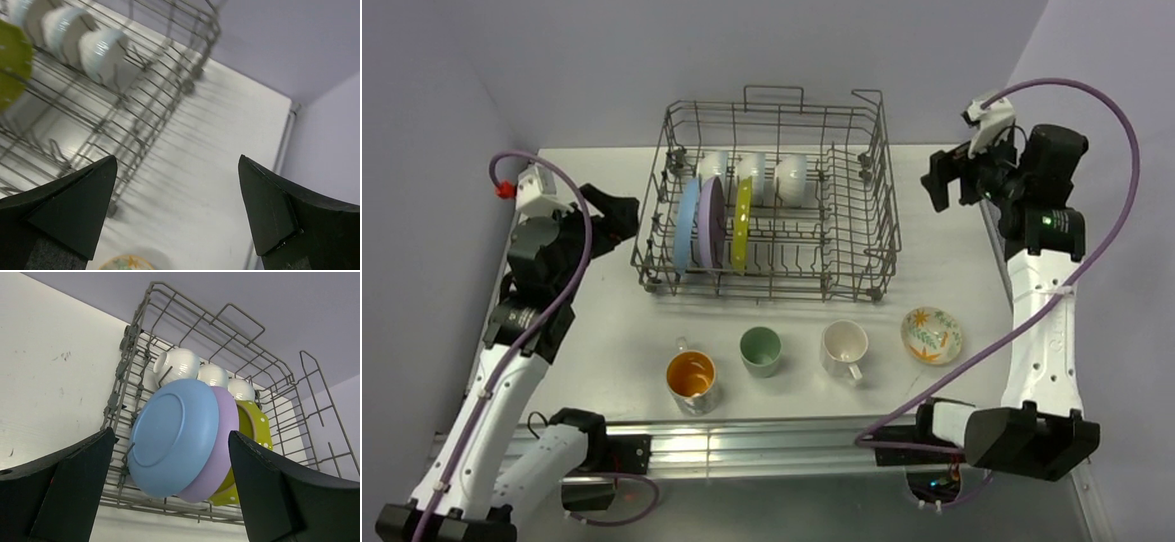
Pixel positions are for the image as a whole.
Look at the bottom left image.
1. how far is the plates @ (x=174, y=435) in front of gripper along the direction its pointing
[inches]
3.2 in.
